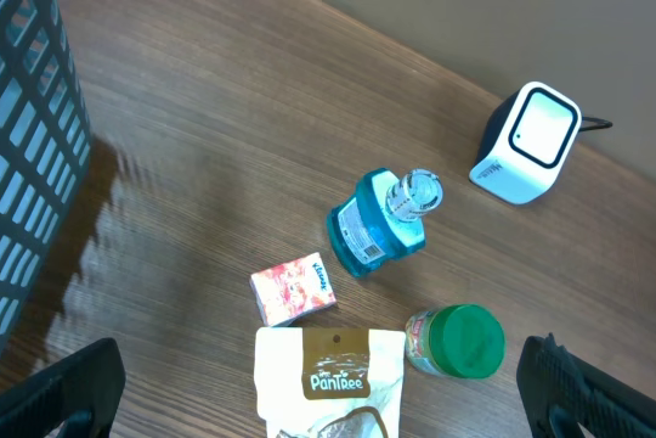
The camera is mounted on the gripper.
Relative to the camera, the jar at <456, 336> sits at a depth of 35.2cm.
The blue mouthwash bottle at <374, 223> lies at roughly 32.3cm from the camera.
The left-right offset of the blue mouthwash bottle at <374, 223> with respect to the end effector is 4.3cm right.
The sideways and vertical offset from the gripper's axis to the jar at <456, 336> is 12.0cm right and 17.6cm down.
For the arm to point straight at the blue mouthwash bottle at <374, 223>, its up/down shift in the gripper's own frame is 7.3cm down.
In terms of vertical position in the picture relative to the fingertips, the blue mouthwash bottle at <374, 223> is further up.
